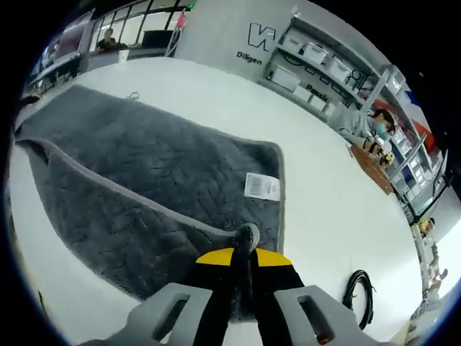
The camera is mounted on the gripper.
How far is the dark grey towel at (140, 184) to the small white label at (261, 187) in mm? Just the number.
142
How wide must the gripper open to fit around the small white label in mm? Just the number.
30
